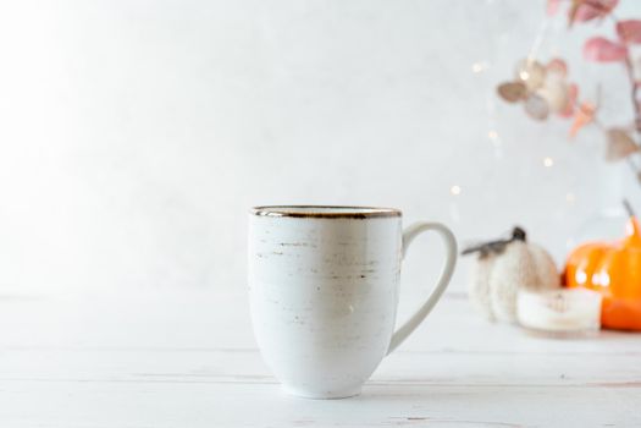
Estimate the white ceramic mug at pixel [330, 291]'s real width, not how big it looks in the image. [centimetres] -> Maybe 10.4cm.
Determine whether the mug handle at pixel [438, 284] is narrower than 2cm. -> no
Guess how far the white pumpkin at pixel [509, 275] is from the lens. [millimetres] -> Depth: 919mm.
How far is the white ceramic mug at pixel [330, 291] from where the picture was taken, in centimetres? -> 68.4cm, roughly.
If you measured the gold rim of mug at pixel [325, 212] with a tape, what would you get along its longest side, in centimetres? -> around 9.0cm
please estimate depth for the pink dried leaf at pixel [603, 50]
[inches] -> Depth: 41.8in.
